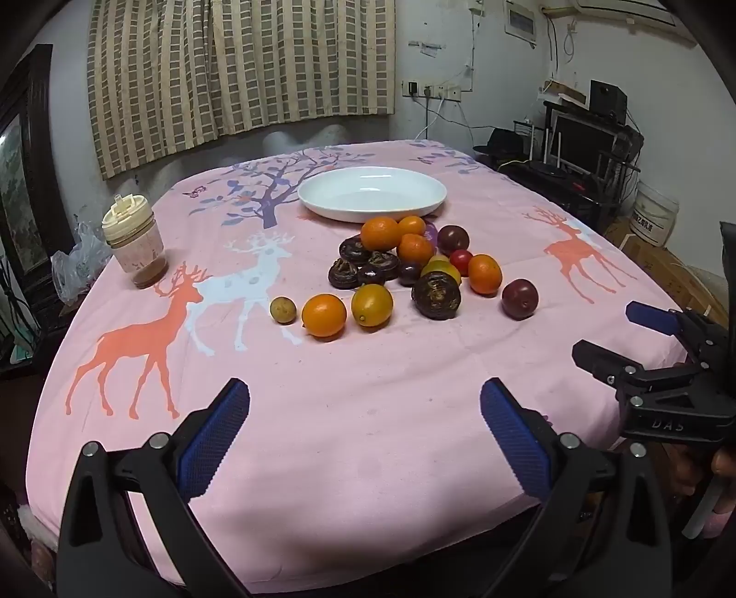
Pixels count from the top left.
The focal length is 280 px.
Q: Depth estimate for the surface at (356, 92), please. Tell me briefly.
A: The surface at (356, 92) sits about 94.0 cm away.
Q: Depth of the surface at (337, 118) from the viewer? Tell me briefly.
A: 112.0 cm.
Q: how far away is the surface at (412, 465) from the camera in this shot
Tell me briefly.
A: Close to 15.3 cm.
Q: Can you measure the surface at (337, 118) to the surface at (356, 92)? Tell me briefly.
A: Close to 20.3 cm.
